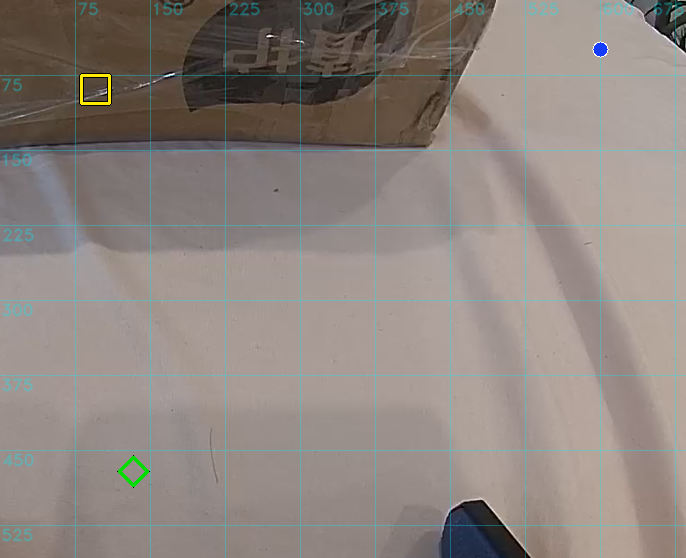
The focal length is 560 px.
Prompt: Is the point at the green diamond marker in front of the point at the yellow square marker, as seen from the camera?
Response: yes

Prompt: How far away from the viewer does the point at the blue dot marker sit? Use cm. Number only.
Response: 40.8

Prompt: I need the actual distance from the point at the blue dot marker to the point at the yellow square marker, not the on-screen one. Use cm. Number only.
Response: 40.4

